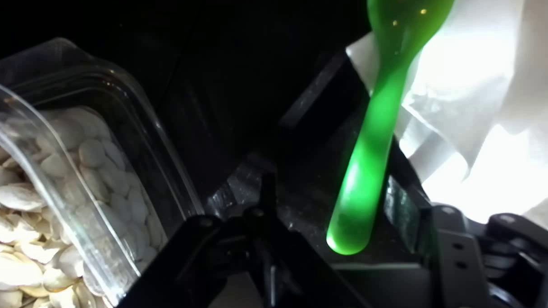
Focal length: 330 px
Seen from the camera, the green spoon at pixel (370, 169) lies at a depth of 154 millimetres.
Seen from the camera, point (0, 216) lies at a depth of 132 millimetres.
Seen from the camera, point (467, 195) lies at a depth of 166 millimetres.
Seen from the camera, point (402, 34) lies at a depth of 127 millimetres.
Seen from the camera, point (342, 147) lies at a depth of 160 millimetres.
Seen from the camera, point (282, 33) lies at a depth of 142 millimetres.
